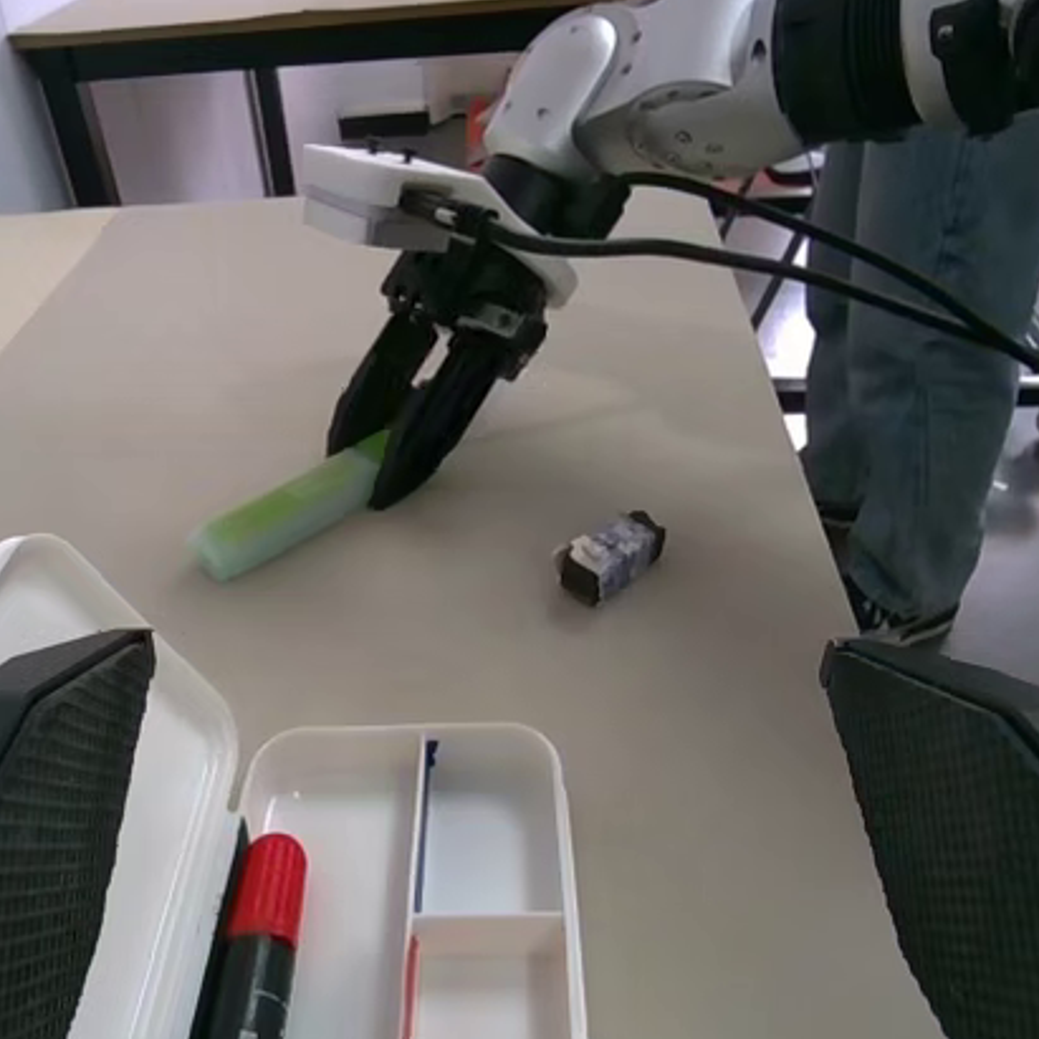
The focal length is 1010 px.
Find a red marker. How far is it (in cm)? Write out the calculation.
Location: (241, 1007)
Endpoints: (215, 1013), (284, 1027)
Size in the image = √((284 − 215)² + (1027 − 1013)²) = 70 px
Real size ≈ 1.6 cm
Distance from the camera = focal length × real size / size in the image = 1010 × 1.6 / 70 = 23.1 cm
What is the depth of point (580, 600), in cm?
33.3
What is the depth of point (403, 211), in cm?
35.0
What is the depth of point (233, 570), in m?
0.357
